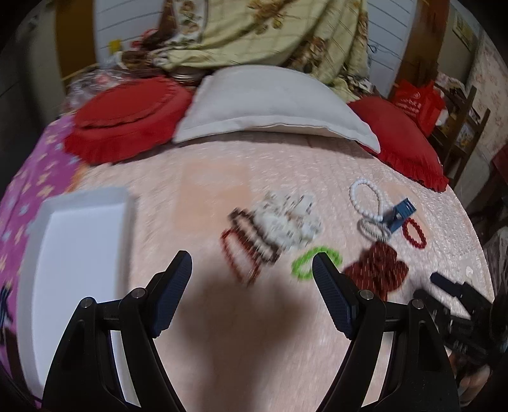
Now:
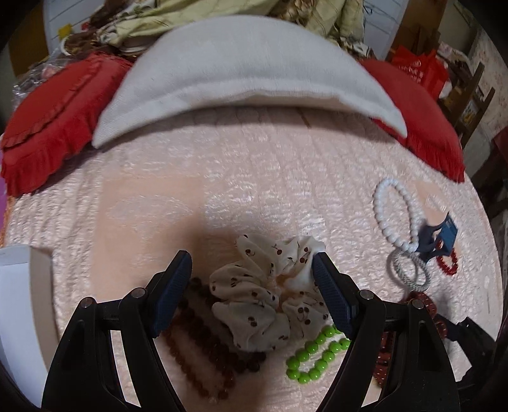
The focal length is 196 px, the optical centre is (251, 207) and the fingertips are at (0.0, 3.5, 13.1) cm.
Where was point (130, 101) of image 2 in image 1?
[205, 119]
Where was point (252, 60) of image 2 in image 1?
[278, 104]
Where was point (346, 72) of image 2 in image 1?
[336, 112]
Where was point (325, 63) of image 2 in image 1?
[323, 107]
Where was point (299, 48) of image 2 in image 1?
[307, 96]
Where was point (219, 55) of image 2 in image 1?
[260, 99]
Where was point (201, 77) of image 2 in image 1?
[249, 111]
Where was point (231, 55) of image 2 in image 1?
[267, 99]
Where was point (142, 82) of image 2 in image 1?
[213, 108]
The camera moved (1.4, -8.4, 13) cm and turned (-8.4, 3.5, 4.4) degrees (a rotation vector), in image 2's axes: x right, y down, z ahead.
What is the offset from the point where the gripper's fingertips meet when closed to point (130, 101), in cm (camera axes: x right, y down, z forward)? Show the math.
Same point in image 1: (205, 119)
Lens distortion: too large to triangulate
Depth by eye ≈ 16.0 cm
Right of the camera ≈ -13.2 cm
Down from the camera ≈ -11.5 cm
Offset = (right, down, depth) - fingertips = (-13.2, -11.5, 16.0) - (0.0, 3.5, 13.1) = (-13.2, -15.0, 2.9) cm
Between the fingers? no
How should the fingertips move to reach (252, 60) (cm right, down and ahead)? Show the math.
Same point in image 1: (278, 104)
Lens distortion: too large to triangulate
Depth by eye ≈ 16.2 cm
Right of the camera ≈ 0.1 cm
Down from the camera ≈ -15.4 cm
Offset = (right, down, depth) - fingertips = (0.1, -15.4, 16.2) - (0.0, 3.5, 13.1) = (0.1, -18.9, 3.1) cm
Between the fingers? no
